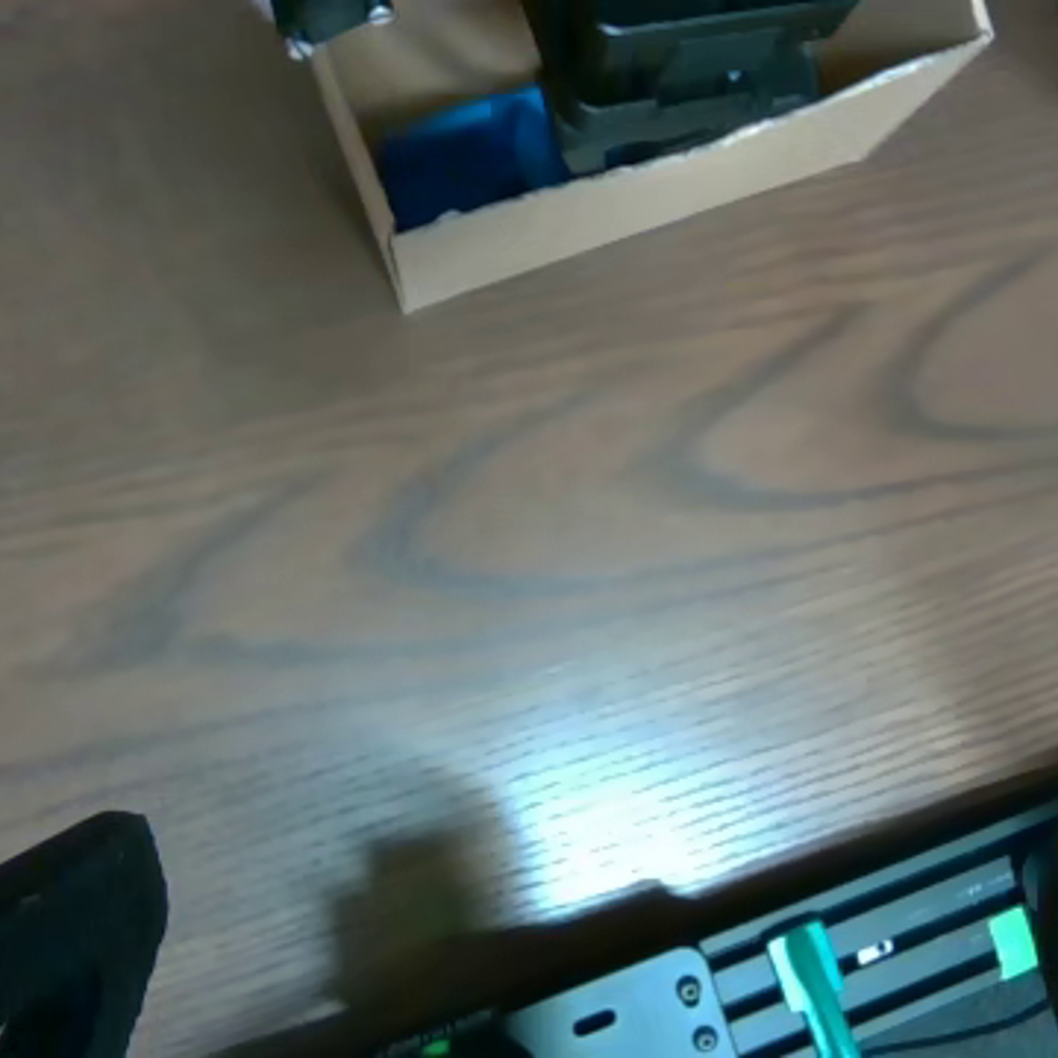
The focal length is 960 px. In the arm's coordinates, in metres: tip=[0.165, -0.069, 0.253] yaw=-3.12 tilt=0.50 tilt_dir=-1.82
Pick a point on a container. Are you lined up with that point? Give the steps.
Container: pixel (674, 163)
Going straight down, the gripper lands at: (483, 640)
Gap right in the image ≈ 0.052 m
Gap up in the image ≈ 0.149 m
Image right, in the arm's axes = (cos(yaw), sin(yaw)) = (cos(-3.12), sin(-3.12)) = (-1.000, -0.022)
Image up, in the arm's axes = (-sin(yaw), cos(yaw)) = (0.022, -1.000)
Move = gap right × image right + gap up × image up = 0.052 × (-1.000, -0.022) + 0.149 × (0.022, -1.000) = (-0.049, -0.150) m
Goal = tip + move = (0.165, -0.069) + (-0.049, -0.150) = (0.116, -0.219) m
Length of the move = √((-0.049)² + (-0.150)²) = 0.158 m
Lined up (within 0.02 m)? 0.158 ≥ 0.02, so no
